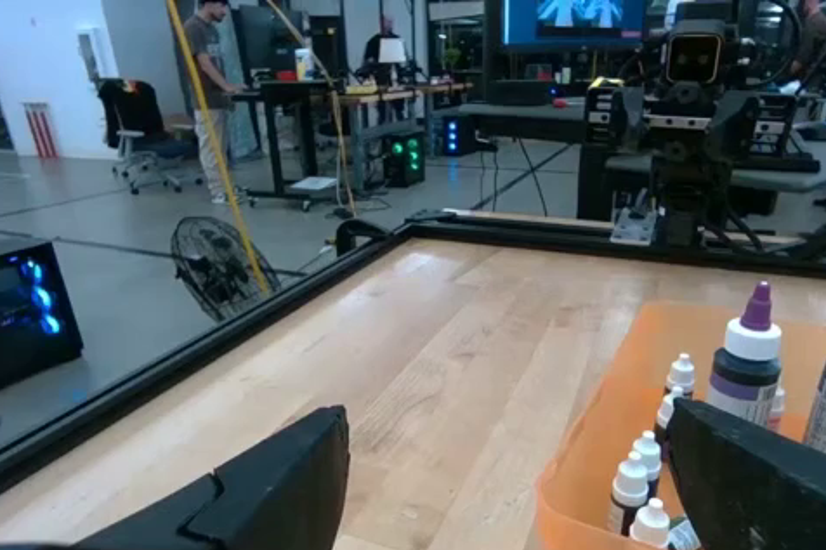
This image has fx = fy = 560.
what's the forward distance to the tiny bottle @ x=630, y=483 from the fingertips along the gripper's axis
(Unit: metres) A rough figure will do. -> 0.14 m
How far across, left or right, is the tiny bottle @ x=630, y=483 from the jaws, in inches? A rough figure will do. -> Right 3 in
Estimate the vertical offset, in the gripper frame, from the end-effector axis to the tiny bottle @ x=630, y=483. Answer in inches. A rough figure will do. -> Down 5 in
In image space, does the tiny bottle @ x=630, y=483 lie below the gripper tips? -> Yes
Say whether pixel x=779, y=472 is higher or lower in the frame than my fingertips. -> Lower
